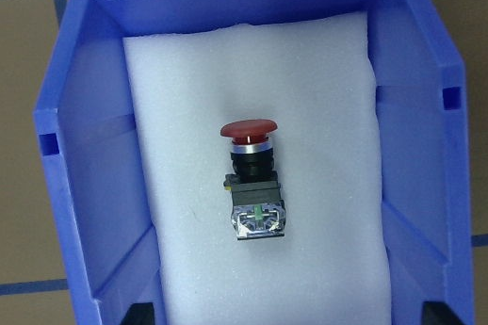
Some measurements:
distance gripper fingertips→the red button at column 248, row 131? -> 14.2 cm
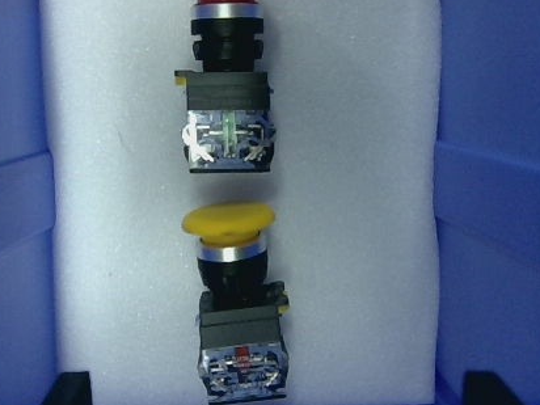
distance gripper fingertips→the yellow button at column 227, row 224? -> 8.9 cm
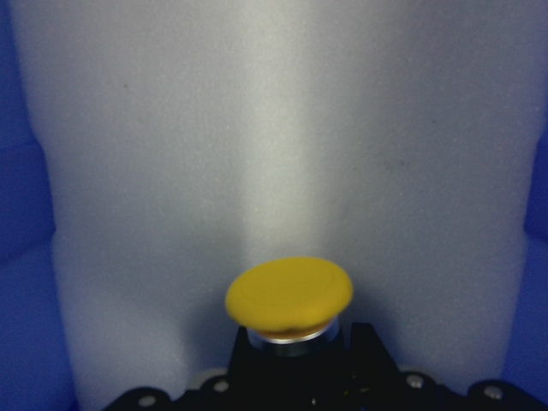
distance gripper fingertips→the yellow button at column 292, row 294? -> 4.6 cm
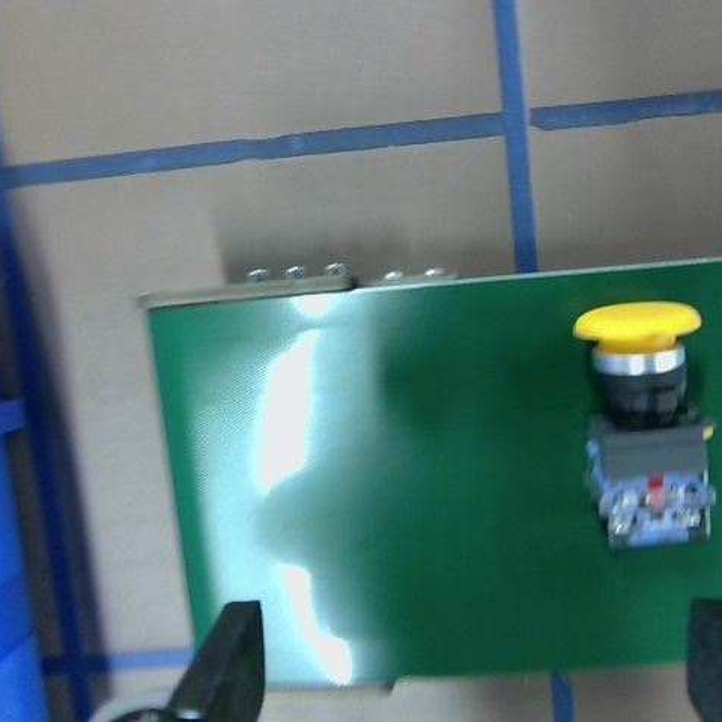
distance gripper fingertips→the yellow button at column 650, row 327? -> 12.6 cm
